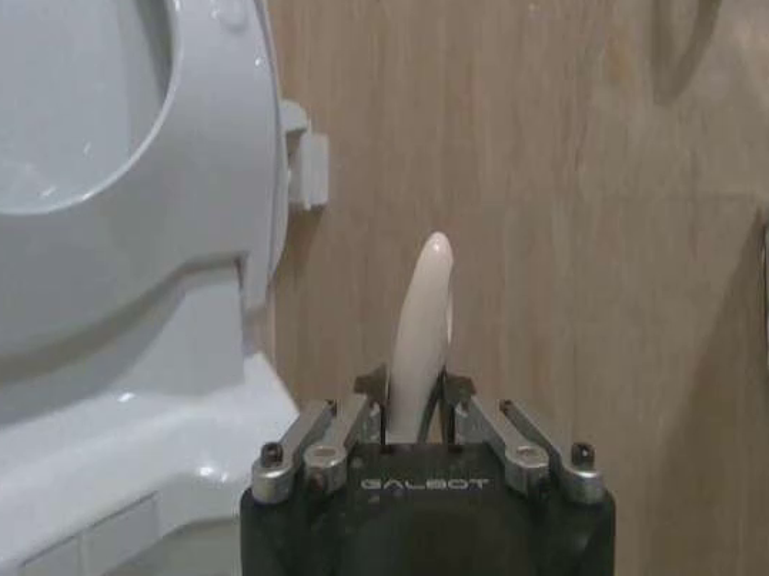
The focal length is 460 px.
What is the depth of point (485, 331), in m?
0.610
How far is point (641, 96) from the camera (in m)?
0.487
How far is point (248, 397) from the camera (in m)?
0.398
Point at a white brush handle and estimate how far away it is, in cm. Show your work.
Pixel: (424, 325)
Edges: (397, 334), (448, 343)
Size in pixels = √((448 - 397)² + (343 - 334)²) = 52 px
True size ≈ 2.2 cm
Depth = focal length · true size / size in pixels = 460 · 2.2 / 52 = 19.5 cm
